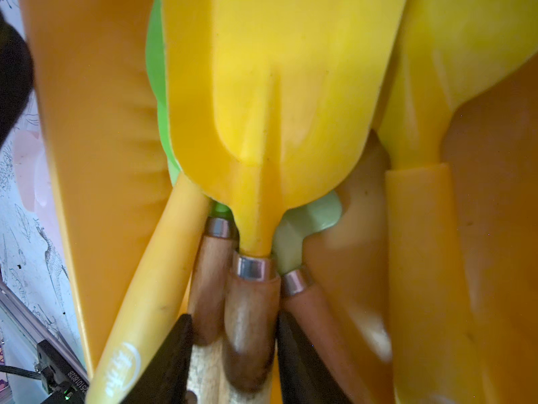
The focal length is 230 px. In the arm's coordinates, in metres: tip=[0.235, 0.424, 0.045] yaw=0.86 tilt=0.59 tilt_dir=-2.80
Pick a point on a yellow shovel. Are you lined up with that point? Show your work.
Yellow shovel: at (462, 42)
Going straight down, the gripper lands at: (237, 327)
Offset right in the image ≈ 0.061 m
Offset up in the image ≈ 0.095 m
Image right, in the arm's axes = (cos(yaw), sin(yaw)) = (cos(0.86), sin(0.86)) = (0.652, 0.758)
Image up, in the arm's axes = (-sin(yaw), cos(yaw)) = (-0.758, 0.652)
Move = offset right * image right + offset up * image up = 0.061 * (0.652, 0.758) + 0.095 * (-0.758, 0.652) = (-0.032, 0.108) m
Goal = tip + move = (0.235, 0.424) + (-0.032, 0.108) = (0.203, 0.532) m
Distance to move = sqrt((-0.032)^2 + 0.108^2) = 0.113 m
Lined up (within 0.02 m)? 0.113 >= 0.02, so no
